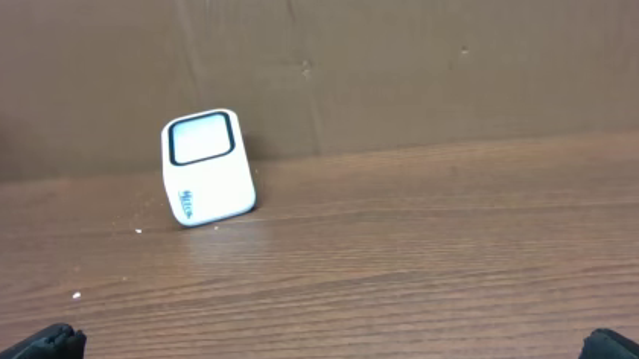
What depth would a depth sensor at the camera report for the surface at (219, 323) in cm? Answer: 39.4
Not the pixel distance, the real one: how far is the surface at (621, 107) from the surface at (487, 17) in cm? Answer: 19.2
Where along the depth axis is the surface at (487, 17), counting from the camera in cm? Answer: 54.2
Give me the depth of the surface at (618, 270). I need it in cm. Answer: 35.9
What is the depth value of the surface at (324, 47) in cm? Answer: 59.9
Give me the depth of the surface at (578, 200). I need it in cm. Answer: 45.2
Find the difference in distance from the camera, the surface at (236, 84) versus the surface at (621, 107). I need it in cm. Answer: 8.9
